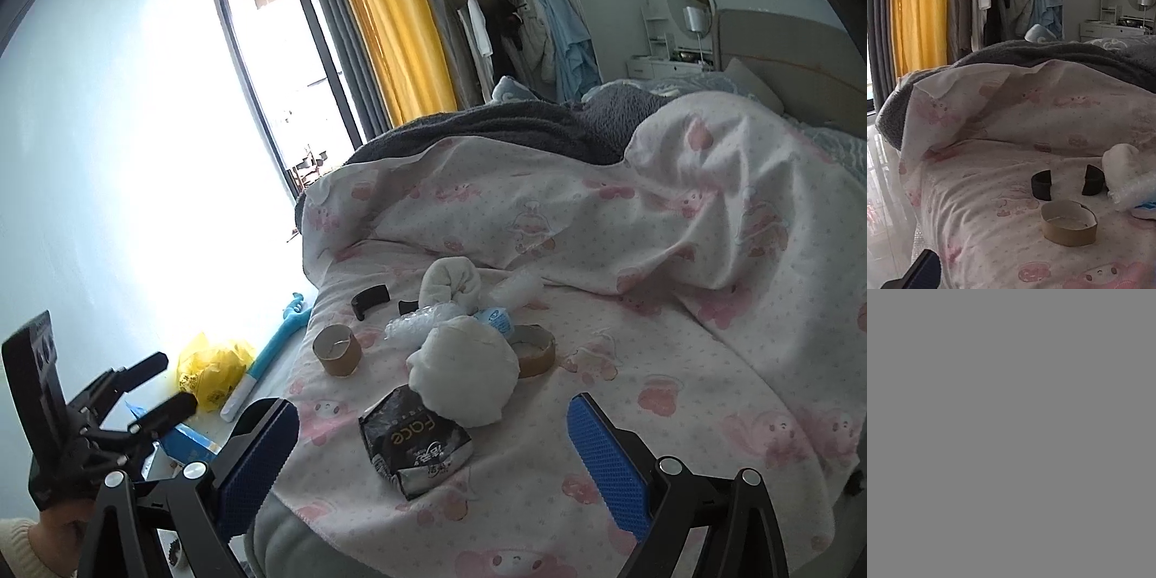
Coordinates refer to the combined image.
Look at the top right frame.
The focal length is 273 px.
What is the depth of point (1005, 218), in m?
0.293
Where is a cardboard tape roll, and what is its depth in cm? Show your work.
Location: (1069, 225)
Edge pixels: (1041, 223), (1097, 223)
Size in the image = 1097 - 1041 = 56 px
Physical size ≈ 5.2 cm
Depth = focal length * physical size / size in the image = 273 * 5.2 / 56 = 25.4 cm
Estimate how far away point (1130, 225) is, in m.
0.274
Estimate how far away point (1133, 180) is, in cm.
28.4
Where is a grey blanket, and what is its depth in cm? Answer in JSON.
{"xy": [1049, 55], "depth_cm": 47.7}
